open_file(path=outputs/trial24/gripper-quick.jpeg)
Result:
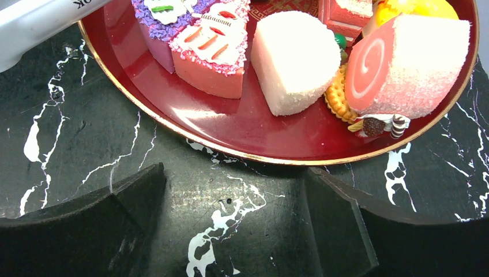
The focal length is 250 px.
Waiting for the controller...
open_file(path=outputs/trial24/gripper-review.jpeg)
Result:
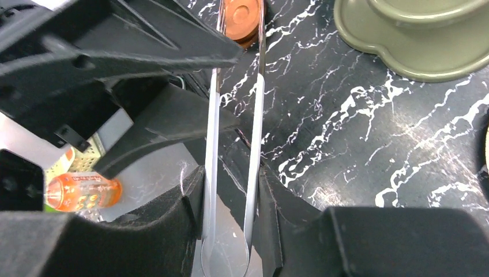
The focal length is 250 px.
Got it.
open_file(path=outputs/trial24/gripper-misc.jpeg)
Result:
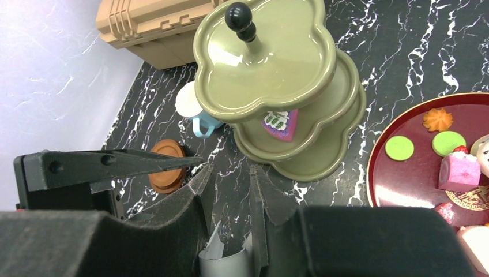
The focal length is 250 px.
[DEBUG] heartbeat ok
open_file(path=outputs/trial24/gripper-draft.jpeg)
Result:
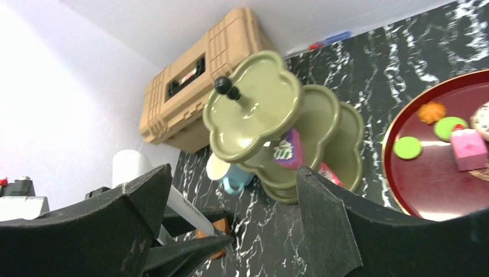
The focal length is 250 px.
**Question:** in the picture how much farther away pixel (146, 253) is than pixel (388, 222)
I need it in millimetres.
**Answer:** 51 mm.

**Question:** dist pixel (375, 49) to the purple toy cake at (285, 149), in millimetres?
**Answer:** 364 mm.

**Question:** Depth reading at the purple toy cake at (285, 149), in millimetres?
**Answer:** 444 mm.

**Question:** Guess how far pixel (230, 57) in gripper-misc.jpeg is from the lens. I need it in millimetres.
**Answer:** 339 mm.

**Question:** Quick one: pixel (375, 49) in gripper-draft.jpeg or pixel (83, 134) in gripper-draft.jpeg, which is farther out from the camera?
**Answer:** Pixel (83, 134) in gripper-draft.jpeg.

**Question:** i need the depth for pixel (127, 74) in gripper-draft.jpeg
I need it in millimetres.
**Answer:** 884 mm.

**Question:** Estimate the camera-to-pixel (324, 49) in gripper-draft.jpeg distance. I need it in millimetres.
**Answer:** 693 mm.

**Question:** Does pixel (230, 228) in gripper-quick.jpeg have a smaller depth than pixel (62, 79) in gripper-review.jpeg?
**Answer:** Nope.

